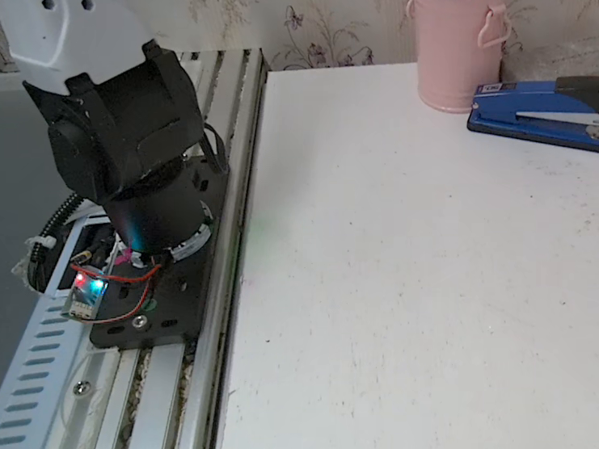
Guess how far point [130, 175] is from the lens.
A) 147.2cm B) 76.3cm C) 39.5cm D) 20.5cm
C)
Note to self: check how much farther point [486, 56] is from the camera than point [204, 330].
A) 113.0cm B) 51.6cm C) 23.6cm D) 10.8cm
D)
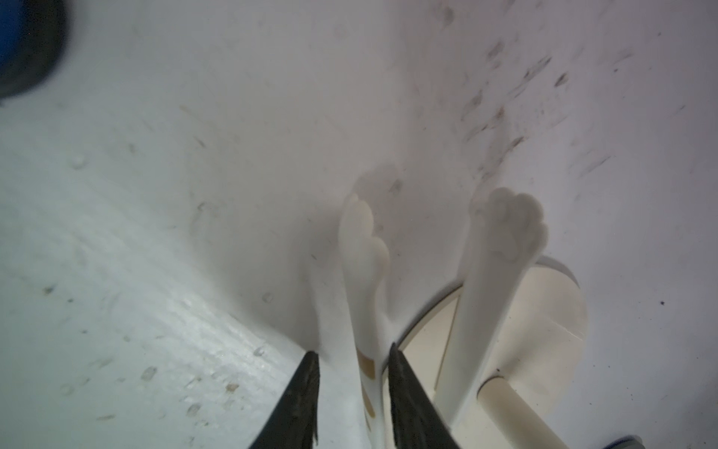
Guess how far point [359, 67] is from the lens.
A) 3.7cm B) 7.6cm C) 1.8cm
B)
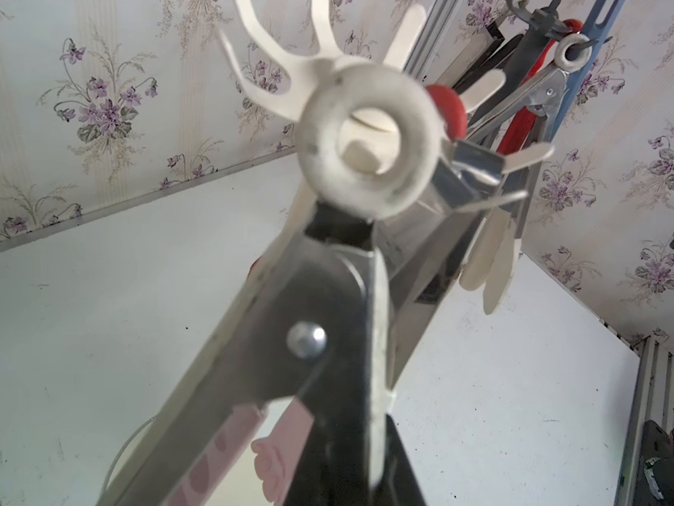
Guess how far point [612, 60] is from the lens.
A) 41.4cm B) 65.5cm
B)
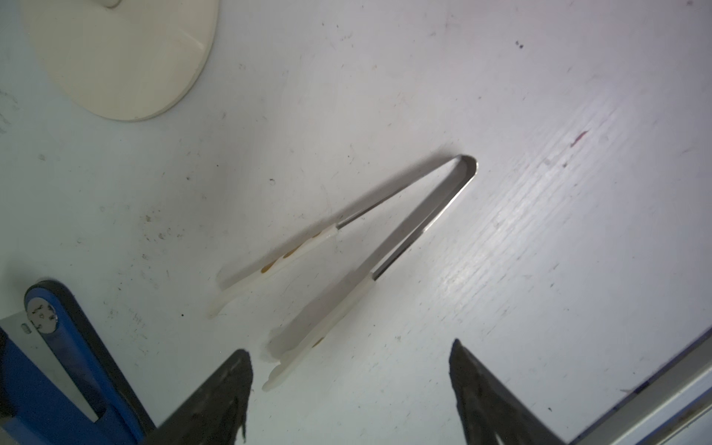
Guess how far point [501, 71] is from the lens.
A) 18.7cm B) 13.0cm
B)
